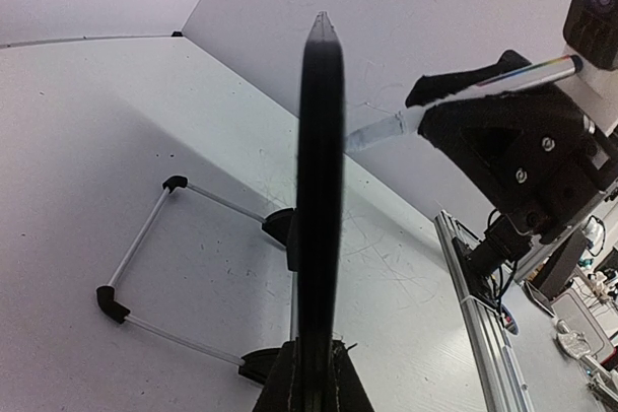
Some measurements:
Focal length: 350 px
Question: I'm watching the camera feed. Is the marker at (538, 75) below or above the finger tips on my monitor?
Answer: above

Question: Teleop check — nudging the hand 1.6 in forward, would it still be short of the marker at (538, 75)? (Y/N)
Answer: Y

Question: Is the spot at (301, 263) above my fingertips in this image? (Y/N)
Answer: Y

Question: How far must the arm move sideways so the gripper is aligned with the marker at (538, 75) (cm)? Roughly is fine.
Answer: 10 to the right

